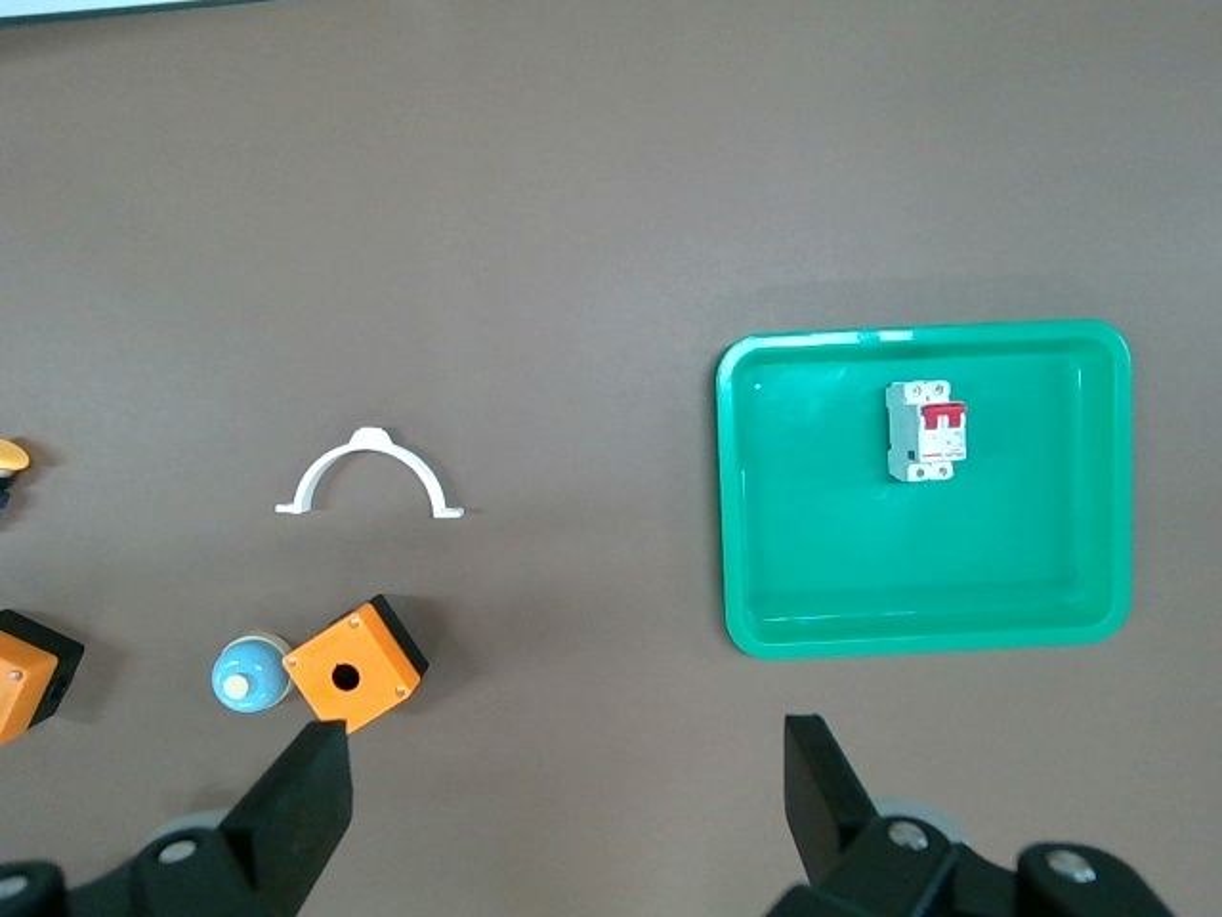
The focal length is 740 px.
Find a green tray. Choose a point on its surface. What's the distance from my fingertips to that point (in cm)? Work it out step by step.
Where the fingertips would meet: at (566, 730), depth ≈ 16.4 cm
Green tray: at (850, 562), depth ≈ 62.3 cm
Forward = object depth - fingertip depth = 62.3 - 16.4 = 45.9 cm
Right of the fingertips ≈ 20.9 cm
Down from the fingertips ≈ 2.6 cm
Straight-line distance = √(forward² + right² + down²) = √(45.9² + 20.9² + 2.6²) = 50.5 cm
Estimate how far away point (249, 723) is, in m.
0.635
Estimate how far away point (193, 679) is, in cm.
63.2
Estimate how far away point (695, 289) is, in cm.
60.6
